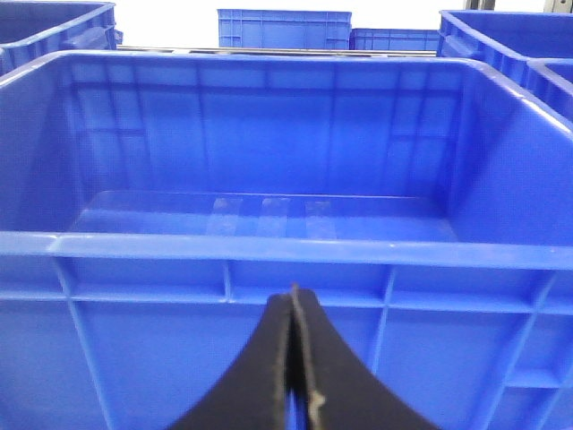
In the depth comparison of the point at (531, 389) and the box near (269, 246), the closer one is the box near (269, 246).
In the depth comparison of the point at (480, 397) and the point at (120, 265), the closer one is the point at (120, 265).
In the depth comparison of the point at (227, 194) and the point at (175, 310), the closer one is the point at (175, 310).
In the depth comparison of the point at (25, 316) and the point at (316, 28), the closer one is the point at (25, 316).
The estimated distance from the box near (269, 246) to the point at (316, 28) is 137.0cm.
